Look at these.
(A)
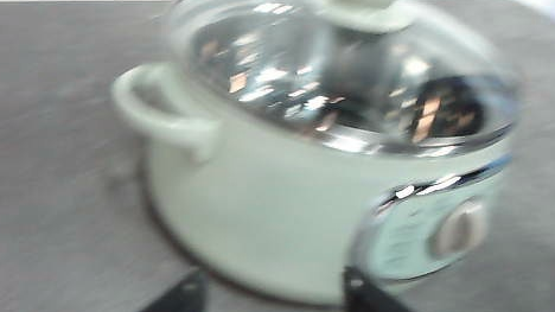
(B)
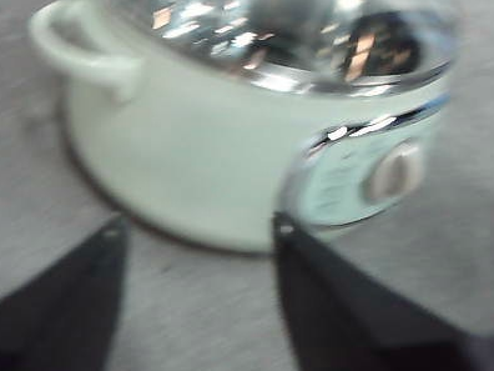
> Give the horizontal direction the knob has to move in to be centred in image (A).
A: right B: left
B
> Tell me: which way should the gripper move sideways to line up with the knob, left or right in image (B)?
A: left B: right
B
